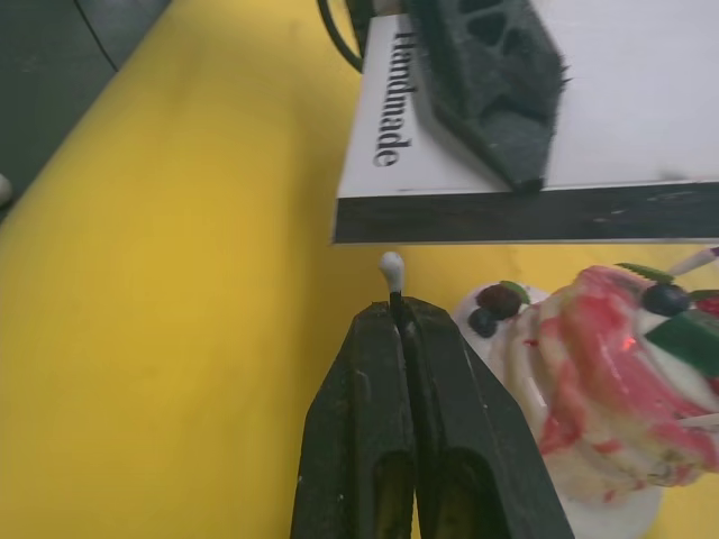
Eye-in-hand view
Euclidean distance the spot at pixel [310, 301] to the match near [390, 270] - 8 cm
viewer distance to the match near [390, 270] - 11 cm
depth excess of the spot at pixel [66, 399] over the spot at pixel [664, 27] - 3 cm
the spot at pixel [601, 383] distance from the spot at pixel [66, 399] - 17 cm
